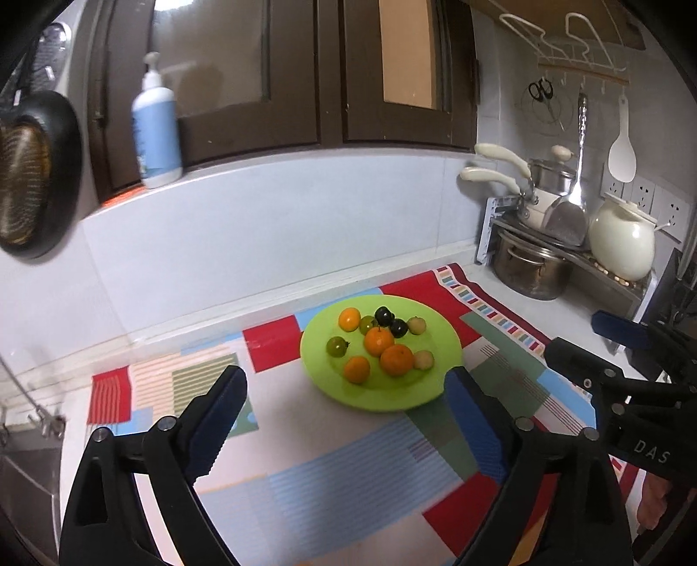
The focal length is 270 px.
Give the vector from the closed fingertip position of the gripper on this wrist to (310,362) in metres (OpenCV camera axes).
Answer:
(-0.044, 0.048, 0.194)

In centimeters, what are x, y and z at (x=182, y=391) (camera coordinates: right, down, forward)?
(-21.9, 12.8, 29.5)

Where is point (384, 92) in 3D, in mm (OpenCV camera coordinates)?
(67, -357, 367)

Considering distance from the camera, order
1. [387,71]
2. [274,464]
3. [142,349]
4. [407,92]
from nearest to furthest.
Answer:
[274,464] < [142,349] < [387,71] < [407,92]

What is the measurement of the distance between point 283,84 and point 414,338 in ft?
1.389

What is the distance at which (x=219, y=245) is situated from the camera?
1.050ft

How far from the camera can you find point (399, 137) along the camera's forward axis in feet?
1.383

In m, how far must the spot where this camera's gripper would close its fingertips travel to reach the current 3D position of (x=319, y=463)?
0.168

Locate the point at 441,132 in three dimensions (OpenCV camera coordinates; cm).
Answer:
(19.6, -33.7, 45.3)

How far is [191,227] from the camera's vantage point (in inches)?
11.38

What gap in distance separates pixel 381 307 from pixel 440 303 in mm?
125

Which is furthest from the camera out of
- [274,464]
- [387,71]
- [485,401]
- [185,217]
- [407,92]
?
[407,92]

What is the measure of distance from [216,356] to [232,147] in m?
0.300

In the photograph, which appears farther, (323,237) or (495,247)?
(495,247)

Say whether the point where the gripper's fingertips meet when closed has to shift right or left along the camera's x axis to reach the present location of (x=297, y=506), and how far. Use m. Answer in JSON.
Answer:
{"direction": "left", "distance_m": 0.044}

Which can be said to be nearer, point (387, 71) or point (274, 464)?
point (274, 464)

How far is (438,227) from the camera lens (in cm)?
48.8

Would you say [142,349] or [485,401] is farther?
[142,349]

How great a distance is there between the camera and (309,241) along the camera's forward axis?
0.382m

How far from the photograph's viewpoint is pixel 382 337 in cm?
33.4

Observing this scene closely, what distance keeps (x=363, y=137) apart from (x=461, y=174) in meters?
0.191

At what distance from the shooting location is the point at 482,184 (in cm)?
48.6

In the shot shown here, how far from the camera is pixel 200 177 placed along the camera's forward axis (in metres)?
0.266

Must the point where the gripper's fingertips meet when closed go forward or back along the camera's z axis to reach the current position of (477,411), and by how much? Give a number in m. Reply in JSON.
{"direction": "back", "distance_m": 0.052}

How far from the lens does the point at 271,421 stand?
10.65 inches

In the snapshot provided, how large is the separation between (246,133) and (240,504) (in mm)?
454

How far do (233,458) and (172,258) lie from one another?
0.831ft
